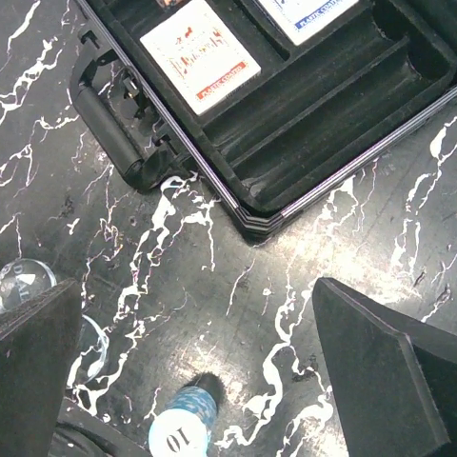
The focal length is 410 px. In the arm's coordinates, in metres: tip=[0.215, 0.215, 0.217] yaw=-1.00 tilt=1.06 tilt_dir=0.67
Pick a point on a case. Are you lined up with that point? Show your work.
Case: pixel (347, 90)
Going straight down, the gripper lands at: (238, 299)
Gap right in the picture ~ 0.094 m
Gap up in the picture ~ 0.165 m
Picture right, in the arm's axes = (cos(yaw), sin(yaw)) = (cos(-1.00), sin(-1.00)) = (0.540, -0.841)
Picture up, in the arm's axes = (-sin(yaw), cos(yaw)) = (0.841, 0.540)
Move = gap right * picture right + gap up * picture up = 0.094 * (0.540, -0.841) + 0.165 * (0.841, 0.540) = (0.190, 0.010) m
Goal = tip + move = (0.215, 0.215) + (0.190, 0.010) = (0.405, 0.225) m
Length of the move = sqrt(0.190**2 + 0.010**2) = 0.190 m
Lined up (within 0.02 m)? 0.190 >= 0.02, so no
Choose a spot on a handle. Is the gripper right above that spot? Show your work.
Handle: pixel (89, 105)
Going straight down, the gripper lands at: (238, 299)
Gap right in the picture ~ -0.128 m
Gap up in the picture ~ 0.173 m
Picture right, in the arm's axes = (cos(yaw), sin(yaw)) = (cos(-1.00), sin(-1.00)) = (0.540, -0.841)
Picture up, in the arm's axes = (-sin(yaw), cos(yaw)) = (0.841, 0.540)
Move = gap right * picture right + gap up * picture up = -0.128 * (0.540, -0.841) + 0.173 * (0.841, 0.540) = (0.076, 0.201) m
Goal = tip + move = (0.215, 0.215) + (0.076, 0.201) = (0.291, 0.416) m
Length of the move = sqrt(0.076**2 + 0.201**2) = 0.215 m
Lined up (within 0.02 m)? 0.215 >= 0.02, so no
